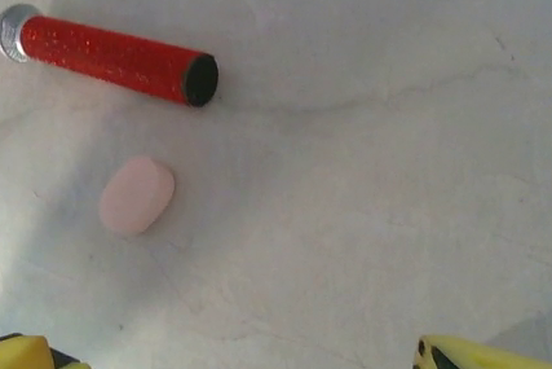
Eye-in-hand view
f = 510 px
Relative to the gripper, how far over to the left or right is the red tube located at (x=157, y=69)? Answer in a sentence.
I'd say 4.9cm left.
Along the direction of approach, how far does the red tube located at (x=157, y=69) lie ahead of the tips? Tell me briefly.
About 27.9cm along the axis.
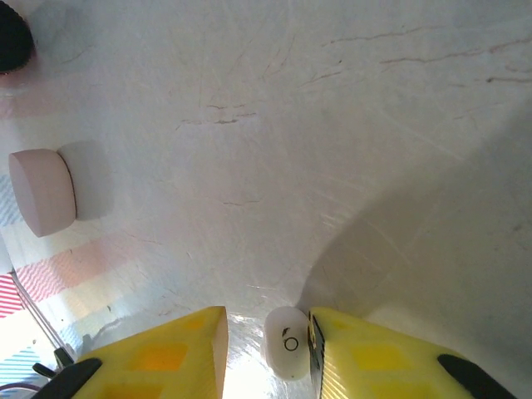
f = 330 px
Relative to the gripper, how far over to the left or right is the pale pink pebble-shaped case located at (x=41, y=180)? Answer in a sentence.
I'd say 13.5cm left.
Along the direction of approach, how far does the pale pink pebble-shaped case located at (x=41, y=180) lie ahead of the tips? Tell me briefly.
About 11.2cm along the axis.
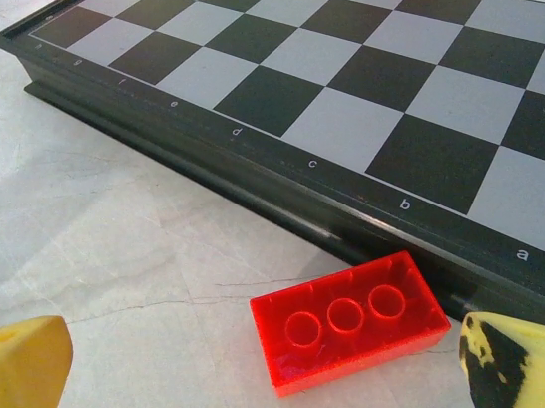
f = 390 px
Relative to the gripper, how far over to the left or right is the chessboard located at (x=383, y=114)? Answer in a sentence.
I'd say 5.4cm right.
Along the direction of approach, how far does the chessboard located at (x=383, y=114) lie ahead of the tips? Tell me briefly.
About 10.3cm along the axis.
